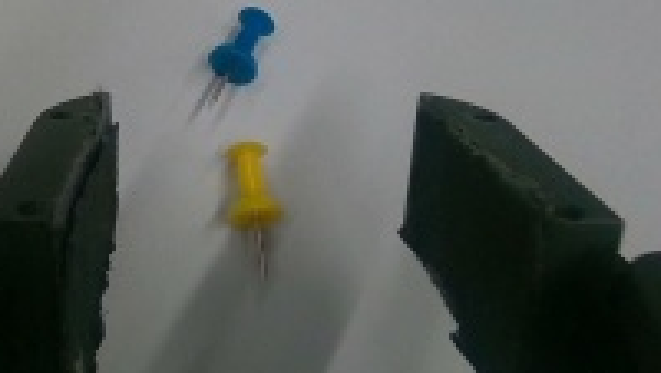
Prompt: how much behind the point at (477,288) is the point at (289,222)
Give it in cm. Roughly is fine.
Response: 4 cm

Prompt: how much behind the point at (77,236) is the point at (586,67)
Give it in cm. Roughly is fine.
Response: 8 cm

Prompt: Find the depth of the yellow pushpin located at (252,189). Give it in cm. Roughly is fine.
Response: 12 cm

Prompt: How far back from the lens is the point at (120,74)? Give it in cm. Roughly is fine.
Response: 12 cm

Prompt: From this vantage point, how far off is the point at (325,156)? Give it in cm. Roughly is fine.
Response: 13 cm

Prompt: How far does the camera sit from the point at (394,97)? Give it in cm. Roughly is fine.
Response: 14 cm

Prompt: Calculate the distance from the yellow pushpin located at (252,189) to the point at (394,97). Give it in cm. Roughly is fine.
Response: 4 cm

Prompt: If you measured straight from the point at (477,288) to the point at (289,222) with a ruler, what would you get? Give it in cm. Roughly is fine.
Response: 4 cm

